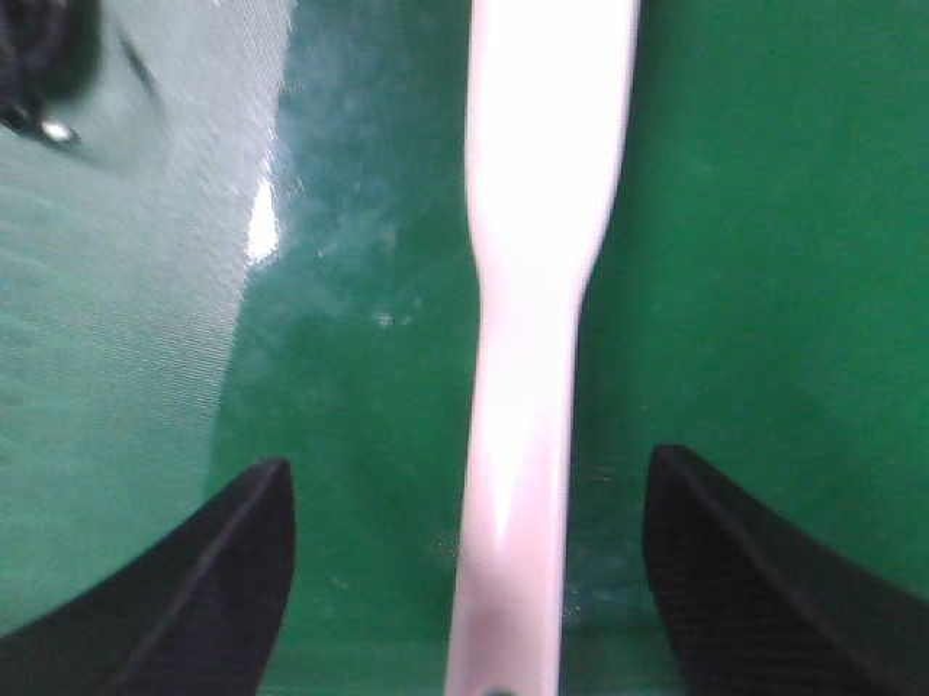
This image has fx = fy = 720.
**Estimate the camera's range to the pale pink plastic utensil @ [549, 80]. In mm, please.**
Around 176 mm.

